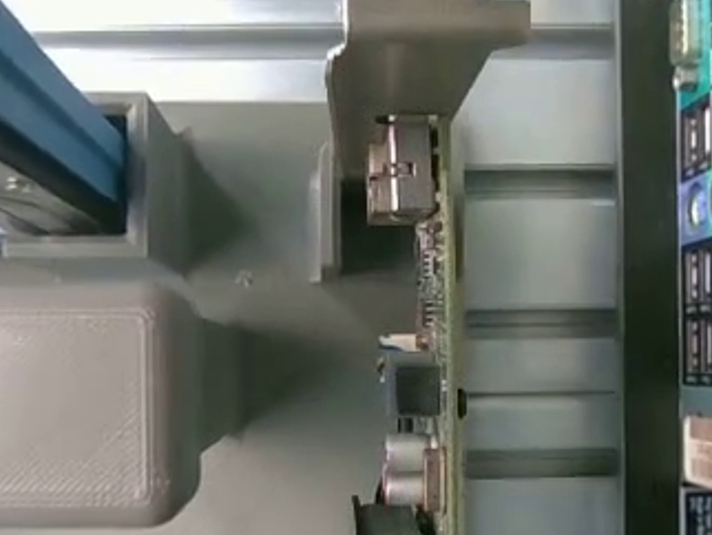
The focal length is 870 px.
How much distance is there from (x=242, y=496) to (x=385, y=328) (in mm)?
62

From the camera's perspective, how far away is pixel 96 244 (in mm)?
203

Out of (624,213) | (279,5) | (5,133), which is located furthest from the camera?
(279,5)

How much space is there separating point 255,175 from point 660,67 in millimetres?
113

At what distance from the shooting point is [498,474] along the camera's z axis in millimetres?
246

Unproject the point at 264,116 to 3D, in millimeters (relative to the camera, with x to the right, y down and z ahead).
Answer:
(-26, -42, 251)

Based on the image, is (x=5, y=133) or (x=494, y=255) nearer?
(x=5, y=133)

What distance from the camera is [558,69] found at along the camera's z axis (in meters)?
0.258

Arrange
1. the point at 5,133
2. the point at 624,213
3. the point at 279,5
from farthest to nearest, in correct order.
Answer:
the point at 279,5 → the point at 624,213 → the point at 5,133

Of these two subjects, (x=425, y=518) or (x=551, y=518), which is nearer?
(x=425, y=518)

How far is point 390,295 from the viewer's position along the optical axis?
0.246m

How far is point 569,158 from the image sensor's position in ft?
0.839

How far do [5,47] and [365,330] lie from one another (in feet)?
0.433

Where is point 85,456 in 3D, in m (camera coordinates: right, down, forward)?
(-0.032, 0.022, 0.101)

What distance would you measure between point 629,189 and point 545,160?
0.028m

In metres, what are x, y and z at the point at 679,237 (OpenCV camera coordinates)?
(0.087, -0.008, 0.235)

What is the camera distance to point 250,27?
0.843 feet

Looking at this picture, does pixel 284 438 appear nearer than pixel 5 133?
No

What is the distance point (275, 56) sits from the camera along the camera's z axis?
0.841ft

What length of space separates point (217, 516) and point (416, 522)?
0.361 ft

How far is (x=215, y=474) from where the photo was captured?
23.9 centimetres

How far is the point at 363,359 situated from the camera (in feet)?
0.801

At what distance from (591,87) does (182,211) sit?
122 millimetres
